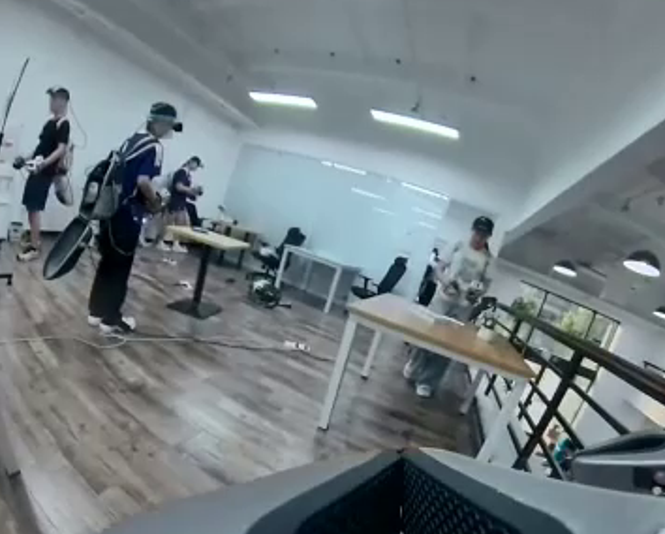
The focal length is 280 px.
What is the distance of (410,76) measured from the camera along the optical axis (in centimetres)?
378.4

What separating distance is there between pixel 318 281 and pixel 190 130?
365.3 centimetres

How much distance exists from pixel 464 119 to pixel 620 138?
3329mm

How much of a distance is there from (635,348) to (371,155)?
27.027 ft

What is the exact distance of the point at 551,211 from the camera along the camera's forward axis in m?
2.445

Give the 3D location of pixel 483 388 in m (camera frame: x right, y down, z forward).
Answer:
(1.513, 1.237, 2.442)

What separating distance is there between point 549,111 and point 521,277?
4241 mm

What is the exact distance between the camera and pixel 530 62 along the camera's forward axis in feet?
7.970

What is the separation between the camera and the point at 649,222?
290.9cm

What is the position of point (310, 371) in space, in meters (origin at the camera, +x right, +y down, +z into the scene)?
(-0.194, 0.833, 2.222)

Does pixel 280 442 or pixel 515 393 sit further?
pixel 280 442

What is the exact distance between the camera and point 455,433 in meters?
1.715

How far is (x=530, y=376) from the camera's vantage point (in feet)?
3.521

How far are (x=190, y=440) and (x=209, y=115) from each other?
18.963ft

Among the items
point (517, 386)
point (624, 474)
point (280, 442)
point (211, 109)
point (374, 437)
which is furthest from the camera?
point (211, 109)

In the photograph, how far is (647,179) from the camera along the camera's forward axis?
2339 millimetres

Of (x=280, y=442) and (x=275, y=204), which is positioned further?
(x=275, y=204)

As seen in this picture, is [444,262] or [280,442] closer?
[280,442]

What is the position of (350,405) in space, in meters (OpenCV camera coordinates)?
(0.097, 0.965, 1.853)

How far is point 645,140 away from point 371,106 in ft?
15.387

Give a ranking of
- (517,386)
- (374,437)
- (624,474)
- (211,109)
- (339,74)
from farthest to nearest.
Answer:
(211,109) → (339,74) → (374,437) → (517,386) → (624,474)

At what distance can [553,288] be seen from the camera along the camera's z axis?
565.0 cm

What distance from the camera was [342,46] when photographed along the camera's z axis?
3766 millimetres
